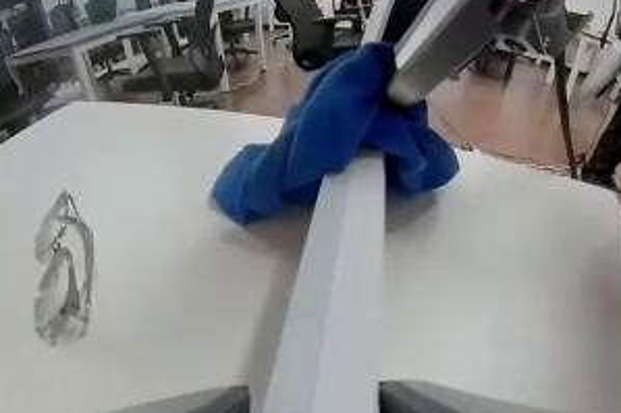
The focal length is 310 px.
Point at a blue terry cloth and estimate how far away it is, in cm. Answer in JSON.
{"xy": [345, 113], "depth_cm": 15.3}
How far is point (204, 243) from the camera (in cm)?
20.9
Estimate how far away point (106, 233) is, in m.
0.22
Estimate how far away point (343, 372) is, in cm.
10.1
